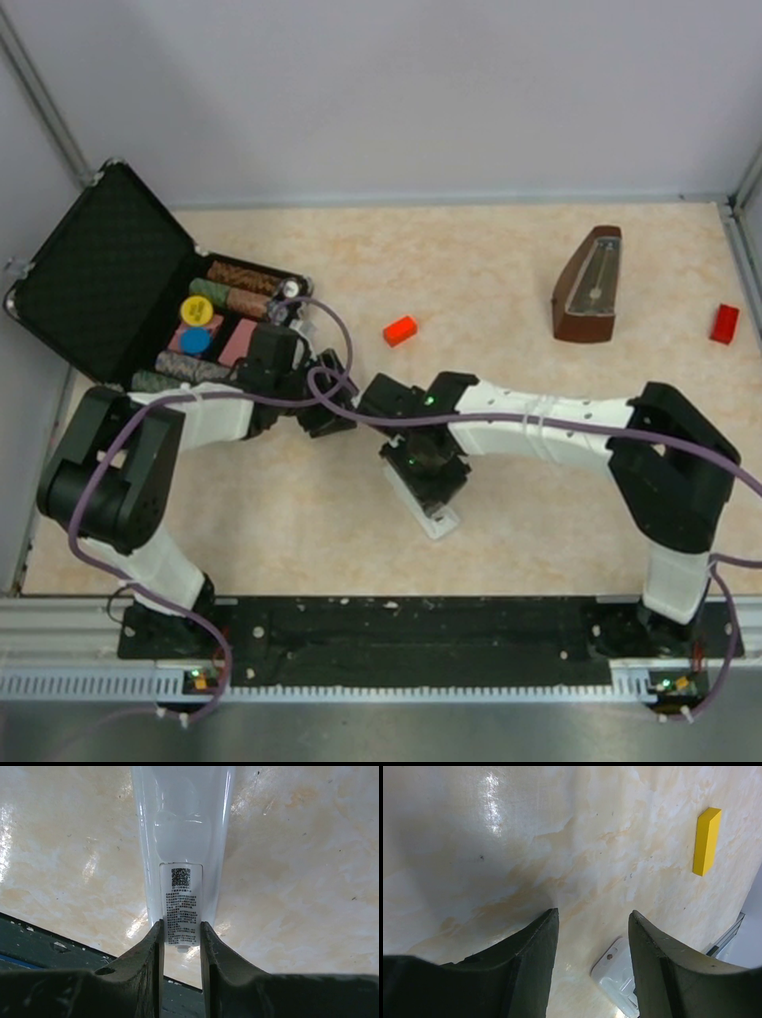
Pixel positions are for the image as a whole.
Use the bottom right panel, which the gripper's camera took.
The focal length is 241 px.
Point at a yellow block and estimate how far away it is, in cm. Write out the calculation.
Position in the image: (707, 841)
Endpoints: (701, 876), (710, 807)
Apparent size = √((710 - 701)² + (876 - 807)²) = 70 px
Real size ≈ 7.8 cm
Distance = focal length · real size / apparent size = 241 · 7.8 / 70 = 26.9 cm
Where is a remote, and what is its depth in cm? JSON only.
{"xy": [617, 973], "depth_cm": 21.4}
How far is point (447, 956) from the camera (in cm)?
11.4
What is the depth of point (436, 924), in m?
0.104
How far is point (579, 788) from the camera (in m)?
0.129
